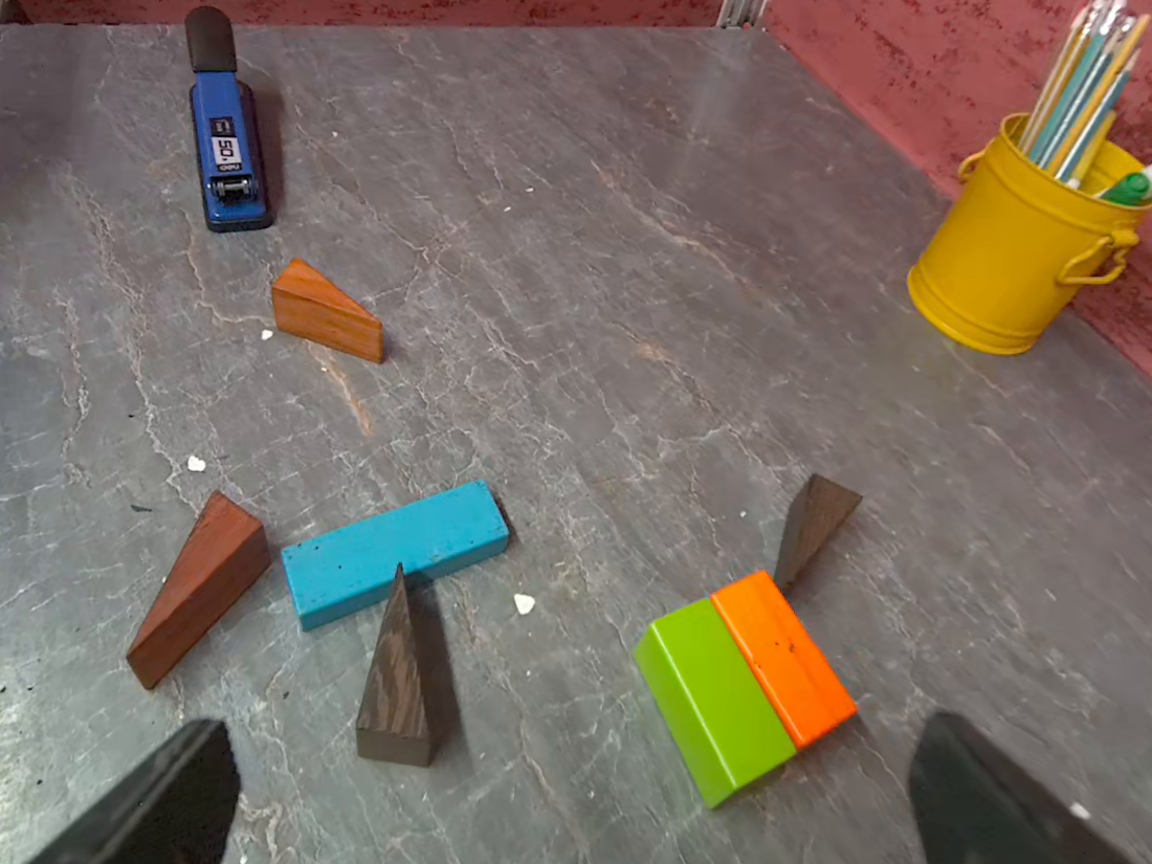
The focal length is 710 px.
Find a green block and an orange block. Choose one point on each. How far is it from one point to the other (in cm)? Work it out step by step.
Green block: at (724, 722), depth ≈ 25.8 cm
Orange block: at (794, 673), depth ≈ 27.4 cm
Difference in the image plane ≈ 3.2 cm
Depth difference = 27.4 - 25.8 = 1.6 cm
Distance = sqrt(difference in the image plane^2 + depth difference^2) = sqrt(3.2^2 + 1.6^2) = 3.6 cm
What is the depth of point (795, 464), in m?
0.383
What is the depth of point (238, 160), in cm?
40.6
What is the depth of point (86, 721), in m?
0.247
